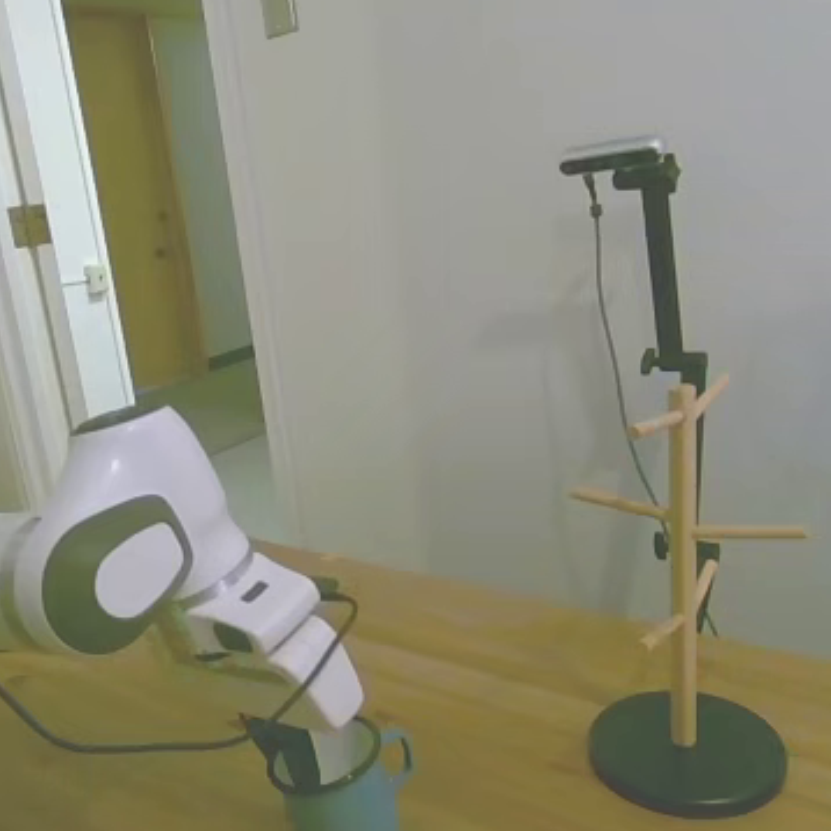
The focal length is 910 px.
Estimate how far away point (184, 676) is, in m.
0.731
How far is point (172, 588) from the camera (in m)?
0.581
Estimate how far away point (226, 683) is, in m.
0.691
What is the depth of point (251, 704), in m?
0.681
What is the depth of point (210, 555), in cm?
62.9
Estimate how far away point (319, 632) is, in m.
0.626
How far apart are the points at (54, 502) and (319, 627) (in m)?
0.198
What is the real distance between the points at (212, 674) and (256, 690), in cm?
4.9
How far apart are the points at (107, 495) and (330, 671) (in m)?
0.194
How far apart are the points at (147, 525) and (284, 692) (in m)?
0.167
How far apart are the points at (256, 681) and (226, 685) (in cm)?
4.4
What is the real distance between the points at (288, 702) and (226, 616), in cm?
8.2
